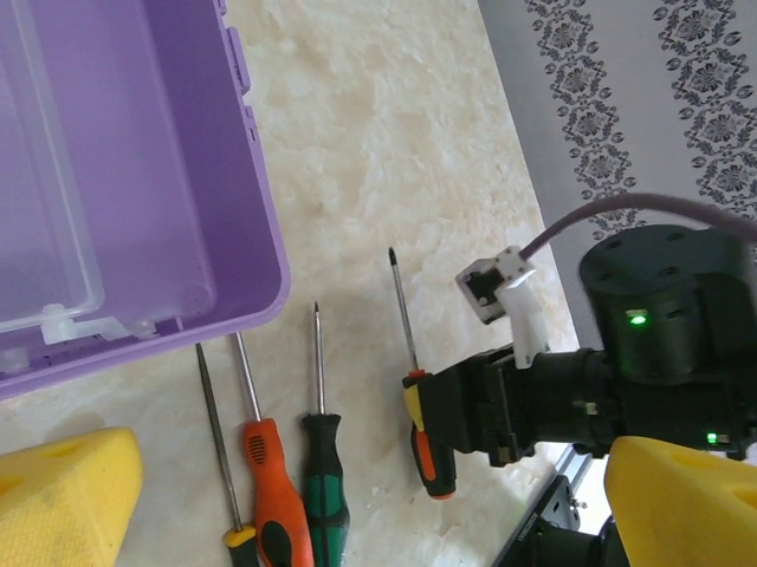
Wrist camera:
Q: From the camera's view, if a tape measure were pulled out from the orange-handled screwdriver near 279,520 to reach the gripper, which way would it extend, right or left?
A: right
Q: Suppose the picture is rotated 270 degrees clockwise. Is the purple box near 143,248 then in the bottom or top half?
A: bottom
